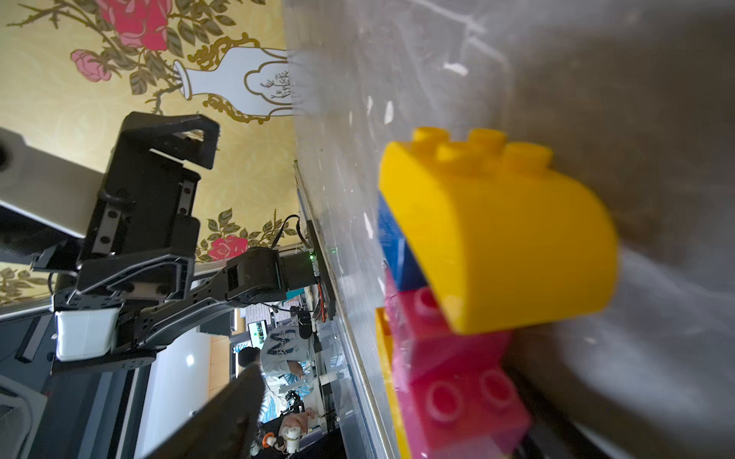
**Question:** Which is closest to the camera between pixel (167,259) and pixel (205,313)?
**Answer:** pixel (167,259)

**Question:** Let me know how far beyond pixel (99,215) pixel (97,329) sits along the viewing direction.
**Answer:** approx. 18.9 centimeters

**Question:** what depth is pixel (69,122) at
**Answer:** approx. 50.4 centimeters

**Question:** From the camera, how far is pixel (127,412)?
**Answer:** approx. 200.8 centimeters

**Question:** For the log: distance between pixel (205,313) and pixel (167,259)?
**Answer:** approx. 31.3 centimeters

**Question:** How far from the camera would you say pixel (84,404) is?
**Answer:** approx. 195.2 centimeters

